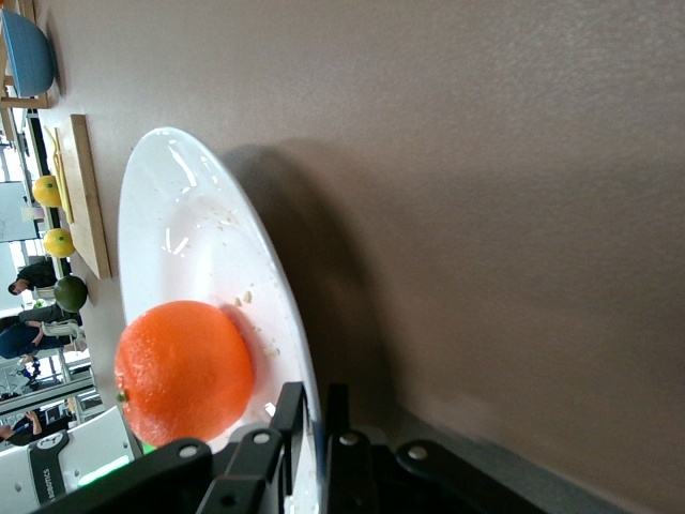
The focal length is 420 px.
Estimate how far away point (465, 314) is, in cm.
11.9
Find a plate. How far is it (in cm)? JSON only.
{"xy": [194, 240], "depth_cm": 24.1}
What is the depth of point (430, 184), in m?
0.12
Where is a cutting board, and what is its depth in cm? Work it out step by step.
Pixel: (87, 229)
Edges: (68, 117), (93, 272)
Size in pixels = sqrt((93 - 68)^2 + (272 - 117)^2) = 157 px
Real size: about 23.1 cm
Depth = focal length * real size / size in pixels = 420 * 23.1 / 157 = 61.8 cm
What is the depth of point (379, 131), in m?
0.13
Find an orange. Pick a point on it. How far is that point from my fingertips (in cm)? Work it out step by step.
Where the fingertips would meet: at (317, 409), depth: about 16.4 cm
Orange: at (184, 377), depth: about 18.5 cm
Ahead = object depth - fingertip depth = 18.5 - 16.4 = 2.1 cm
Right of the fingertips: about -6.1 cm
Down from the fingertips: about -0.6 cm
Total distance = sqrt(ahead^2 + right^2 + down^2) = sqrt(2.1^2 + (-6.1)^2 + (-0.6)^2) = 6.5 cm
